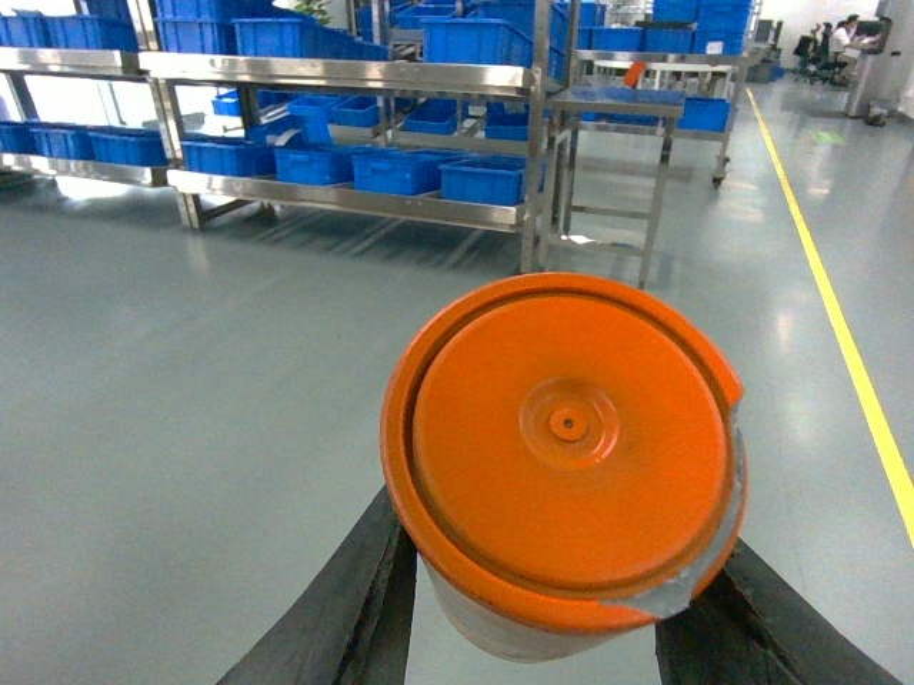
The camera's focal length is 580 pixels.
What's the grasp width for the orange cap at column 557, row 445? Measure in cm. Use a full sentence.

The span of the orange cap at column 557, row 445 from edge to edge is 4 cm.

